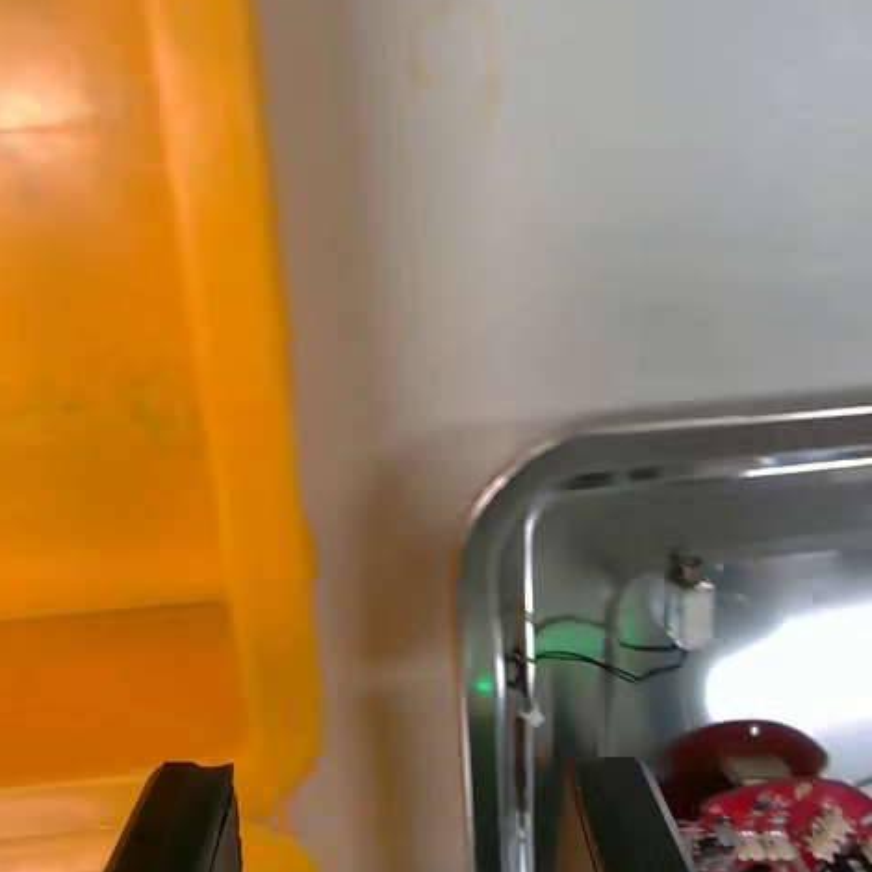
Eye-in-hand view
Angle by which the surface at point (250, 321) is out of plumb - 89 degrees
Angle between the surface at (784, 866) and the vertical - 73 degrees
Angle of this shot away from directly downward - 19 degrees
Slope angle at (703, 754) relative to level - 1 degree
